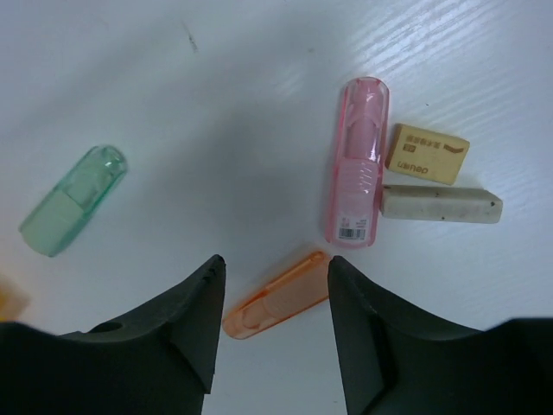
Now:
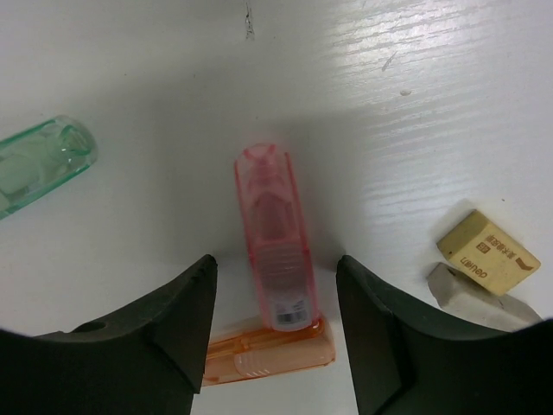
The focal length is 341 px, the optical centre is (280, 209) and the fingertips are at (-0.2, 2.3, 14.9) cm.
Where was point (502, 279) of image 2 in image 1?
[443, 168]
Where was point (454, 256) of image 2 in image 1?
[390, 164]
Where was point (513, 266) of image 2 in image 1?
[445, 153]
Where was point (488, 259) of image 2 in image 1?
[420, 156]
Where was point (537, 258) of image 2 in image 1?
[462, 138]
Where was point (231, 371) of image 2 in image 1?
[268, 315]
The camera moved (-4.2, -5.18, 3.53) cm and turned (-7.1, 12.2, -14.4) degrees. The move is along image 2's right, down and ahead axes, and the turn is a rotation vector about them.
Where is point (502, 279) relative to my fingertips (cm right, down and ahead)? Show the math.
Same point in image 1: (443, 168)
Lens distortion: small
Corrected for the turn = (443, 168) rotated by (7.1, -12.2, 14.4) degrees = (373, 160)
Parallax in x = 373 - 502 = -129 px
Pixels from centre = 373 - 280 = 93 px
Depth = (focal length × move right - pixels from centre × move ahead) / parallax = (341 × (-4.2) - 93 × 3.53) / (-129) = (-1432.2 - 328.29) / (-129) = -1760.49 / (-129) = 13.6 cm
Right of the camera = (x - centre x) × depth / focal length = (502 - 280) × 13.6 / 341 = 8.9 cm
Down from the camera = (y - centre y) × depth / focal length = (279 - 209) × 13.6 / 341 = 2.8 cm
From the fingertips = (right, down, depth) - fingertips = (8.9, 2.8, 13.6) - (-0.2, 2.3, 14.9) = (9.1, 0.5, -1.3) cm
If I closed now, would that point be between the fingertips? no
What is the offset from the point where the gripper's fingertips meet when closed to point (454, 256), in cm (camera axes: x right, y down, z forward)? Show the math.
Same point in image 1: (390, 164)
Lens distortion: small
Corrected for the turn = (390, 164) rotated by (7.1, -12.2, 14.4) degrees = (328, 143)
Parallax in x = 328 - 454 = -126 px
Pixels from centre = 328 - 280 = 48 px
Depth = (focal length × move right - pixels from centre × move ahead) / parallax = (341 × (-4.2) - 48 × 3.53) / (-126) = (-1432.2 - 169.44) / (-126) = -1601.64 / (-126) = 12.7 cm
Right of the camera = (x - centre x) × depth / focal length = (454 - 280) × 12.7 / 341 = 6.5 cm
Down from the camera = (y - centre y) × depth / focal length = (256 - 209) × 12.7 / 341 = 1.8 cm
From the fingertips = (right, down, depth) - fingertips = (6.5, 1.8, 12.7) - (-0.2, 2.3, 14.9) = (6.7, -0.5, -2.2) cm
If I closed now, would that point be between the fingertips? no
